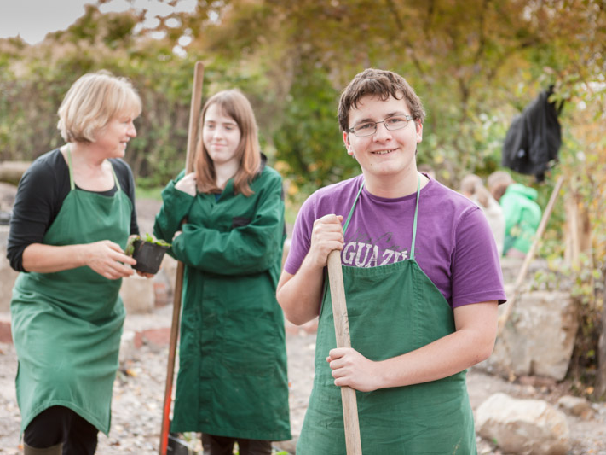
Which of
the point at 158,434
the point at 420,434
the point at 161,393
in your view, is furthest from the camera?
the point at 161,393

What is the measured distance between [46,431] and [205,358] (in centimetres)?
78

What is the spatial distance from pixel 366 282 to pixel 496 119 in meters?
6.20

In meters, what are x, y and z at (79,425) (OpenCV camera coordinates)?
(-0.98, 0.87, 2.88)

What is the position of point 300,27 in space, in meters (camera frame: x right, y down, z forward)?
(-0.04, -2.99, 9.83)

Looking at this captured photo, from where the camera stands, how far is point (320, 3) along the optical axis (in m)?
9.79

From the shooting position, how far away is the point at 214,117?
3.13 m

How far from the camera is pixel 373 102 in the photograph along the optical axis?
1.89 m

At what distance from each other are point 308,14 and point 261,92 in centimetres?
172

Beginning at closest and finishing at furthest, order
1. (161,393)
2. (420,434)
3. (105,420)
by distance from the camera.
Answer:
(420,434) < (105,420) < (161,393)

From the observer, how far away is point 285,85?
939 centimetres

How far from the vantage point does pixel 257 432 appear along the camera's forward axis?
9.98 ft

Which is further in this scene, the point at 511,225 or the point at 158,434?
the point at 511,225

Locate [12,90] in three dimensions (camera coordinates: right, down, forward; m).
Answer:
(-3.47, -1.63, 7.78)

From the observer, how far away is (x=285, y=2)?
9.98 meters

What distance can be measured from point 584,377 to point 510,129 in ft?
8.24

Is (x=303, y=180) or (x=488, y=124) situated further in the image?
(x=303, y=180)

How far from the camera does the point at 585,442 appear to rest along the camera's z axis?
4.29 metres

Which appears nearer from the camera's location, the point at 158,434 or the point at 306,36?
the point at 158,434

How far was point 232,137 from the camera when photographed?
313 cm

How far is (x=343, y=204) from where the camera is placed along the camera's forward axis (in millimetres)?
2023

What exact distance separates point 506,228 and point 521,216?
0.71 feet

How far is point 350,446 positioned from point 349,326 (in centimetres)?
33
